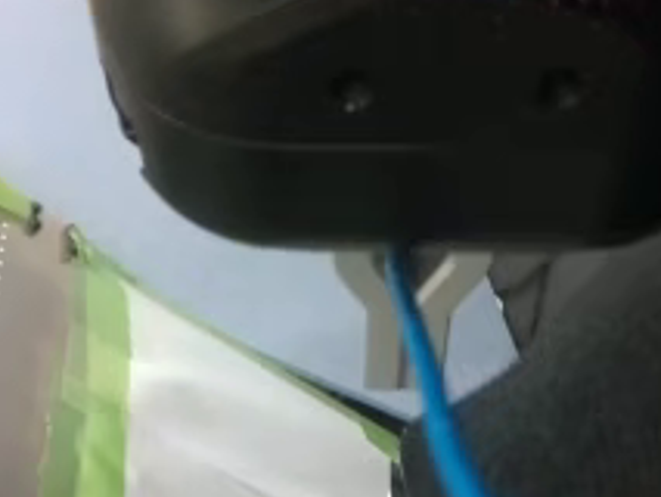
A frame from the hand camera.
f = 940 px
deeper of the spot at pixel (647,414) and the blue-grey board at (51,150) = The blue-grey board at (51,150)
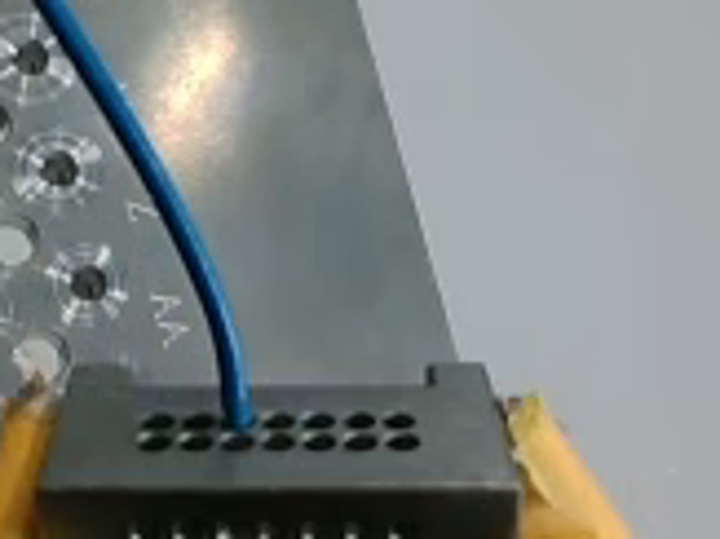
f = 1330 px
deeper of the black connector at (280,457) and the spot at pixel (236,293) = The spot at pixel (236,293)
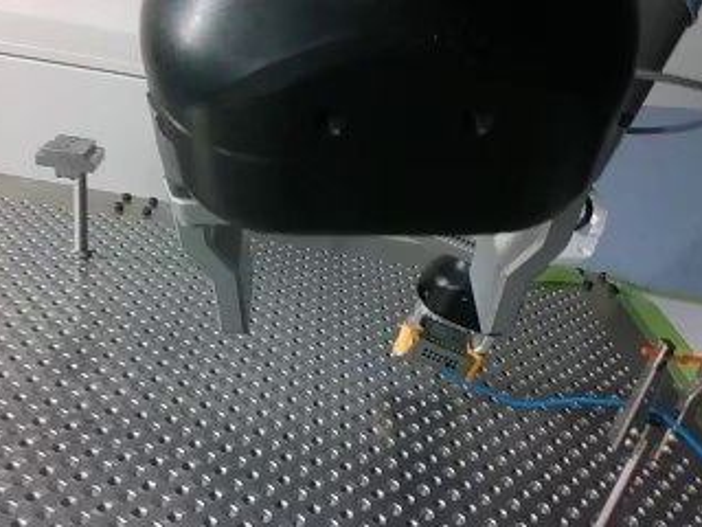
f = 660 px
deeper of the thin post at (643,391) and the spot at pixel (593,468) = The spot at pixel (593,468)
